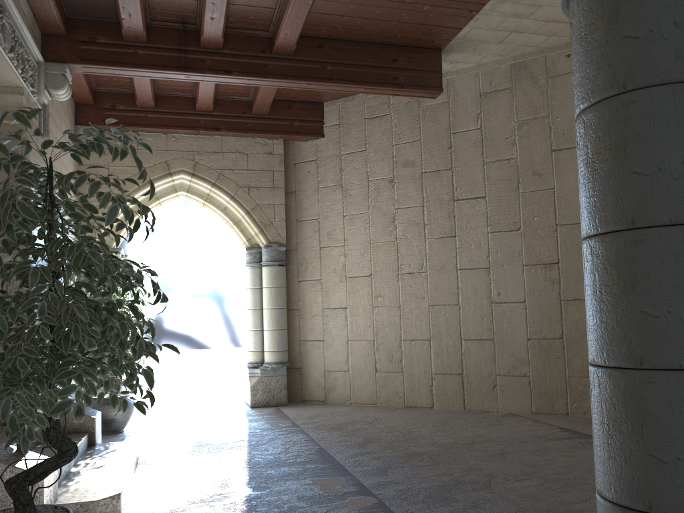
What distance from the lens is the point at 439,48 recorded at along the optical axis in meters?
5.36

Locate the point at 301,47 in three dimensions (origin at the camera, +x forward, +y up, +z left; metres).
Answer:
(5.03, 2.01, 0.34)

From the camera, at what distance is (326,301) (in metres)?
6.50

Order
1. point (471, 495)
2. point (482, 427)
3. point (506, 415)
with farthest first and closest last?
1. point (506, 415)
2. point (482, 427)
3. point (471, 495)

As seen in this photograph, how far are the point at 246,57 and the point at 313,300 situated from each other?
2.70 m

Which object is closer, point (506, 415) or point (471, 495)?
point (471, 495)

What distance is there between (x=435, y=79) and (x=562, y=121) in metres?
1.21

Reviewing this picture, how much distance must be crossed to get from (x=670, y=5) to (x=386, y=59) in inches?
178

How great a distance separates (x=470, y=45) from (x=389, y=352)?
3.04 meters

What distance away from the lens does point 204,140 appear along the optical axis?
6368mm

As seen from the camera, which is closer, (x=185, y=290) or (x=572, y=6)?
(x=572, y=6)

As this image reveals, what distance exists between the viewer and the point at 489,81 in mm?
5687

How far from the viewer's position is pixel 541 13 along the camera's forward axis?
15.7ft

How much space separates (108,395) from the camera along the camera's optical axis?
5.17 metres

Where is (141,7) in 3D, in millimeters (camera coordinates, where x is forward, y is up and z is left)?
(4181, 1958, 1414)

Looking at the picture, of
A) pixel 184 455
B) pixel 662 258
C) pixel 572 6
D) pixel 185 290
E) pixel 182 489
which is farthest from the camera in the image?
pixel 185 290

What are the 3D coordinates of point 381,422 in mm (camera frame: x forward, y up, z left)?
(5197, -1216, -343)

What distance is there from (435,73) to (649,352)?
4834 millimetres

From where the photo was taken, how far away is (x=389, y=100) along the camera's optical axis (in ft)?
20.4

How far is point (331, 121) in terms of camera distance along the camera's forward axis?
654 cm

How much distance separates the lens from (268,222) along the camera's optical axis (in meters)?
6.50

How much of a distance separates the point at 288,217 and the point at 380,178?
1208 mm

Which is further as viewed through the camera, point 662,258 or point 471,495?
point 471,495
